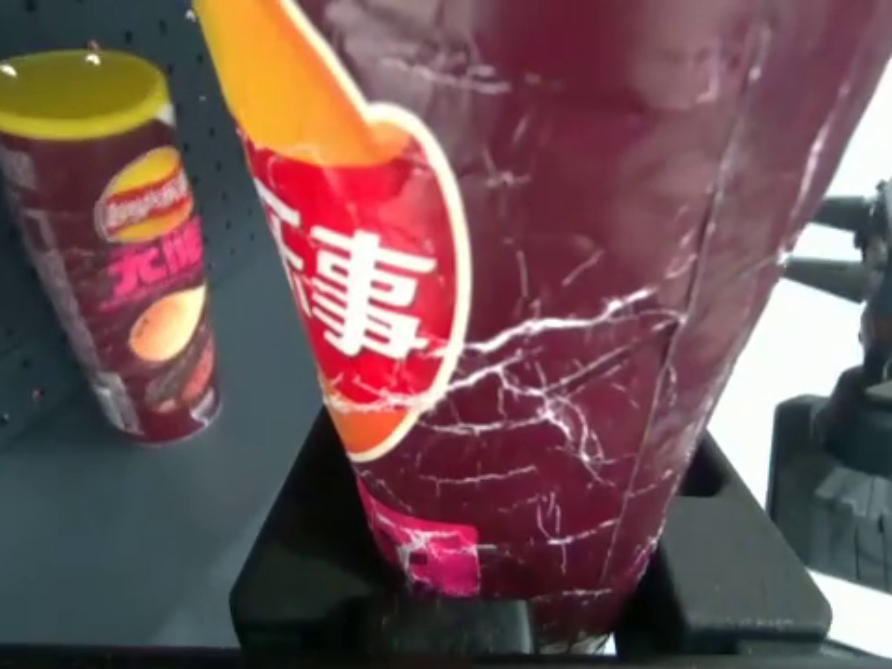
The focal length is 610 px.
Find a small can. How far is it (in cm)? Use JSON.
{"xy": [69, 108], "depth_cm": 23.7}
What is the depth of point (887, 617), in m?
0.436
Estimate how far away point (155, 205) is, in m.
0.275
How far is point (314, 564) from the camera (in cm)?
7.3
